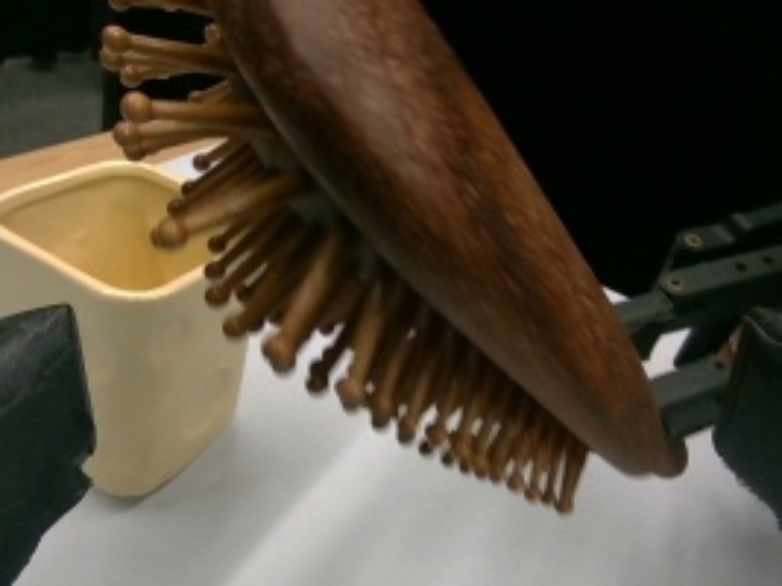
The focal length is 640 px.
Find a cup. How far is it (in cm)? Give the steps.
Pixel: (180, 370)
Endpoints: (55, 177), (178, 472)
Size in pixels = √((178 - 55)² + (472 - 177)²) = 320 px
Physical size ≈ 12.8 cm
Depth = focal length × physical size / size in pixels = 640 × 12.8 / 320 = 25.6 cm
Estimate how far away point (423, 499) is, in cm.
30.7
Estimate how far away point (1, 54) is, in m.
2.06
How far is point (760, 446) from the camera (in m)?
0.08
